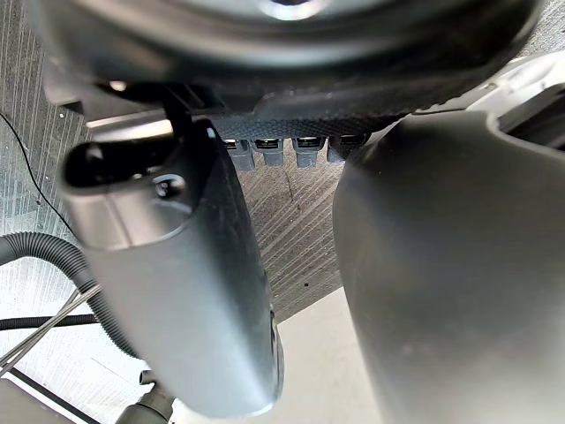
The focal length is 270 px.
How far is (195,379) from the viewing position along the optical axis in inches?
2.43

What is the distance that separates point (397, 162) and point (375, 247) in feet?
0.114

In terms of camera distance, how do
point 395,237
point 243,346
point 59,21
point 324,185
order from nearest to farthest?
point 59,21, point 243,346, point 395,237, point 324,185

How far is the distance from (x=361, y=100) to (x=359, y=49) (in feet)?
0.047

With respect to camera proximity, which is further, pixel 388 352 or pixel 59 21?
pixel 388 352

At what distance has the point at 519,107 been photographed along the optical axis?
0.101 meters

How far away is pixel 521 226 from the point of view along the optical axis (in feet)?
0.217

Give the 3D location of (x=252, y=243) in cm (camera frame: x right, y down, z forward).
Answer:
(-0.9, 0.7, 6.8)

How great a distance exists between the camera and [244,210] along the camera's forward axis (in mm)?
68

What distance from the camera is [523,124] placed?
0.093 metres

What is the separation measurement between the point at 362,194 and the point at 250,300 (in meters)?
0.064

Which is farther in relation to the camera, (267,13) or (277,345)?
(277,345)

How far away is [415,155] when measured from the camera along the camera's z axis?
0.098 m

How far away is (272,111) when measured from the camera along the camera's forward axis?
64 millimetres

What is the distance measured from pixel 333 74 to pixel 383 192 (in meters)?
0.058

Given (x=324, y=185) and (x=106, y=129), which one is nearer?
(x=106, y=129)

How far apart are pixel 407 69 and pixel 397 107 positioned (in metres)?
0.013

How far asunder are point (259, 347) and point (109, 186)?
50 mm

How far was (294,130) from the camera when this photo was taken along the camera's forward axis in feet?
0.274

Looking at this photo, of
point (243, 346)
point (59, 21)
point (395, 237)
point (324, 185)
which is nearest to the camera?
point (59, 21)

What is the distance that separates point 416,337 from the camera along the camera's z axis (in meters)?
0.074

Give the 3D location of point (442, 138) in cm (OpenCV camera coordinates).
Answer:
(5.6, -2.8, 9.6)

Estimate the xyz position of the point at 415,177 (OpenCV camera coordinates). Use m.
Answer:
(0.045, -0.014, 0.093)
